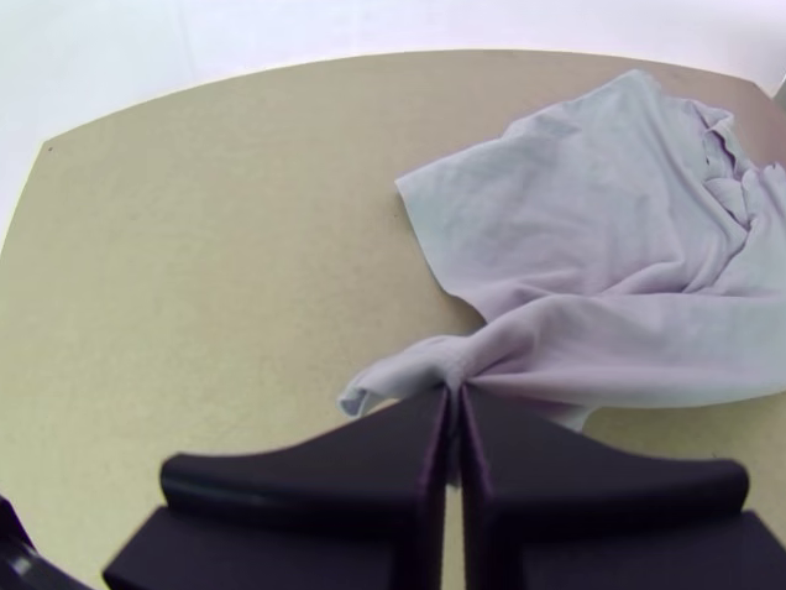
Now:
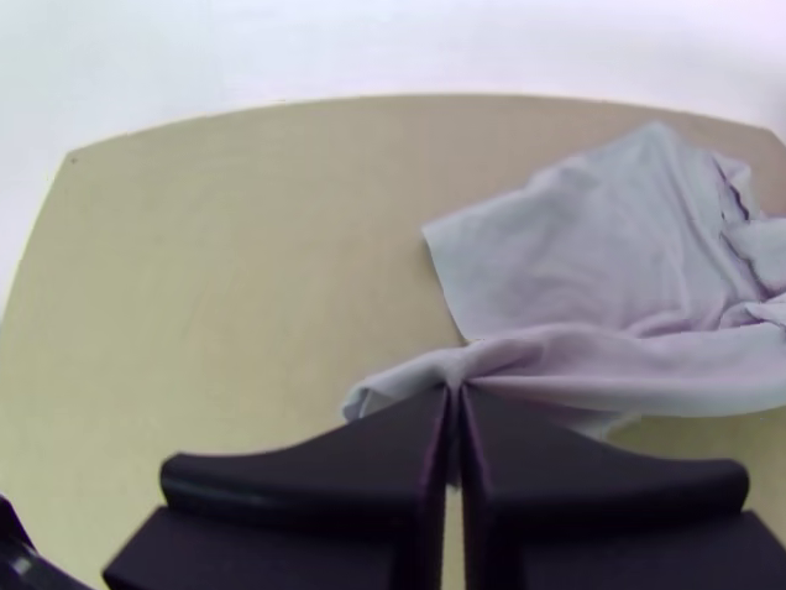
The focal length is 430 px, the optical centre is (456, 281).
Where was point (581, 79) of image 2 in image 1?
[555, 33]
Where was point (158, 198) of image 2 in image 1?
[131, 177]
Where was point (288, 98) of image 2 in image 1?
[257, 69]
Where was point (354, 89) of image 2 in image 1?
[323, 55]
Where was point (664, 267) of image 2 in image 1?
[648, 209]
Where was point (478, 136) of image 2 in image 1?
[451, 91]
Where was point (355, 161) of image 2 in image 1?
[326, 122]
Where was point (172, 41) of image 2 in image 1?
[138, 23]
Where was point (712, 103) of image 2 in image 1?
[691, 55]
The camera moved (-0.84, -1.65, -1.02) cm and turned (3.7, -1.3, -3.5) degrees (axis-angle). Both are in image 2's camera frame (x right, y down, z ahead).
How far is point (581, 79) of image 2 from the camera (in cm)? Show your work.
Same point in image 1: (555, 33)
Lens distortion: too large to triangulate
Estimated depth ~ 55.0 cm
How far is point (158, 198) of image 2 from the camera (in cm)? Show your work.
Same point in image 1: (131, 177)
Lens distortion: too large to triangulate
Estimated depth ~ 32.3 cm
